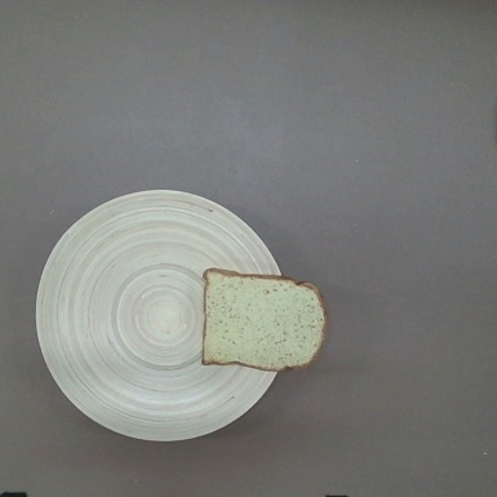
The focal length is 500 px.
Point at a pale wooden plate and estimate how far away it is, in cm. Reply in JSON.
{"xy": [116, 323], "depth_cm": 61.8}
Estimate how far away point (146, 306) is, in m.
0.62
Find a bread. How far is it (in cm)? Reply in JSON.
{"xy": [261, 323], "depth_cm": 57.4}
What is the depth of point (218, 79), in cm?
57.9
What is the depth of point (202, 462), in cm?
65.9
